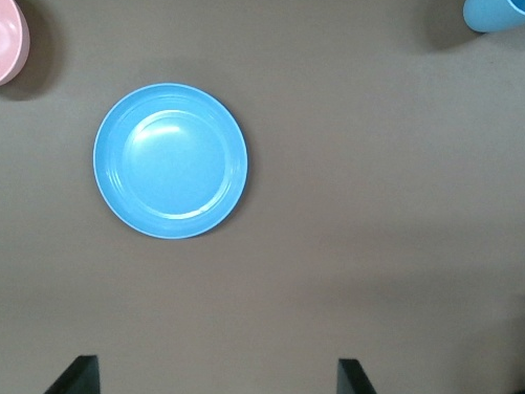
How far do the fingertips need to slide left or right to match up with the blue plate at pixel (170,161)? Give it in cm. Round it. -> 9 centimeters to the left
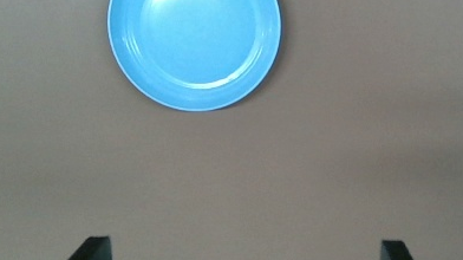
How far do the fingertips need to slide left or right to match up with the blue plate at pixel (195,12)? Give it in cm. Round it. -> 9 centimeters to the left
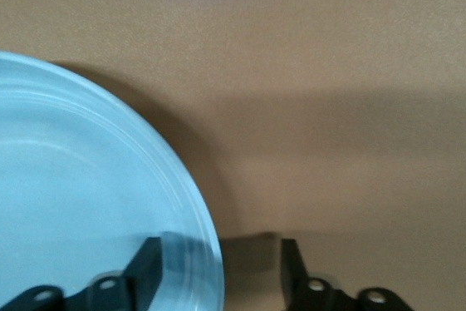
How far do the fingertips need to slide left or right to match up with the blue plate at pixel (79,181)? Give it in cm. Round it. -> 7 centimeters to the left
